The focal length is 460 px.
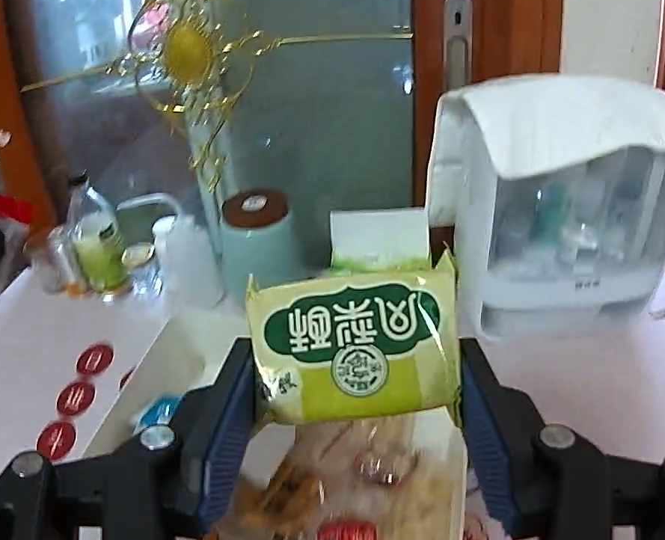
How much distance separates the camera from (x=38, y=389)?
0.51m

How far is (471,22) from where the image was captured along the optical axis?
19.03 inches

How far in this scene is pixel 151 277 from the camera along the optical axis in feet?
2.13

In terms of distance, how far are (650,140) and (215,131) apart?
537mm

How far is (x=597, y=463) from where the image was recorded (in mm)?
66

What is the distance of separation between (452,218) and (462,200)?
0.171 feet

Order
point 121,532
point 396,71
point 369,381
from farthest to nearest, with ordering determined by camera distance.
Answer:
1. point 396,71
2. point 369,381
3. point 121,532

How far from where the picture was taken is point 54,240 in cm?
61.0

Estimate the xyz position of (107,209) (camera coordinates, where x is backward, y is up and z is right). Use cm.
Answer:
(-61.3, 8.3, -33.3)

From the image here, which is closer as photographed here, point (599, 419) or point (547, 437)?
point (547, 437)

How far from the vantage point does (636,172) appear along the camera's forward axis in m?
0.39

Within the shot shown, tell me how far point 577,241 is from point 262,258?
1.228 feet

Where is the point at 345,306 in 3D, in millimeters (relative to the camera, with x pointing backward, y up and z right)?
(-115, -9, 3)

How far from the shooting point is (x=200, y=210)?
680 mm

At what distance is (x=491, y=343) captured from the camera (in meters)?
0.53

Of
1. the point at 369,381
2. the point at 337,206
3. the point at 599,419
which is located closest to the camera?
the point at 369,381

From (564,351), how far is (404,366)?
18.95 inches

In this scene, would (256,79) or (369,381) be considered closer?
(369,381)

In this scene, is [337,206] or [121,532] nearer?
[121,532]

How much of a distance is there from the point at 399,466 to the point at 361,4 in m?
0.51

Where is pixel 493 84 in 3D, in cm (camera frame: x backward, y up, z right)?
(-39.7, 17.8, 15.5)

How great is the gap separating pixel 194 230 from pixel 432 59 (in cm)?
37.7

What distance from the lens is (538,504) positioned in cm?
6.5
